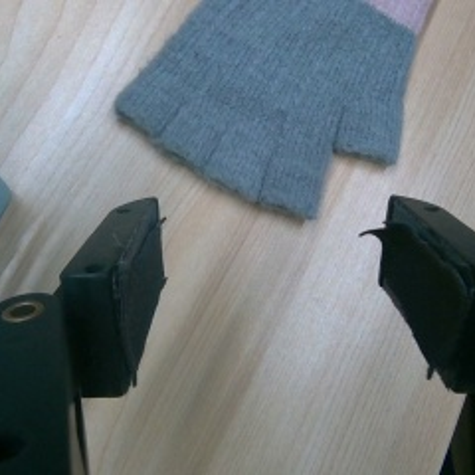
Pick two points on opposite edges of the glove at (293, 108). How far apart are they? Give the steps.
True size ≈ 12.6 cm
Edges: (117, 108), (400, 108)
Size in the image = 400 − 117 = 283 px
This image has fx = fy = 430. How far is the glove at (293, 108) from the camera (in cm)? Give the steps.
Depth = focal length × true size ÷ size in the image = 430 × 12.6 ÷ 283 = 19.1 cm
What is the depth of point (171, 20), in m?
0.19
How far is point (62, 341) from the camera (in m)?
0.07
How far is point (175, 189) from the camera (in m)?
0.17
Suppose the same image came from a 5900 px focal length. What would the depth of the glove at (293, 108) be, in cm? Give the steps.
Depth = focal length × true size ÷ size in the image = 5900 × 12.6 ÷ 283 = 262.7 cm
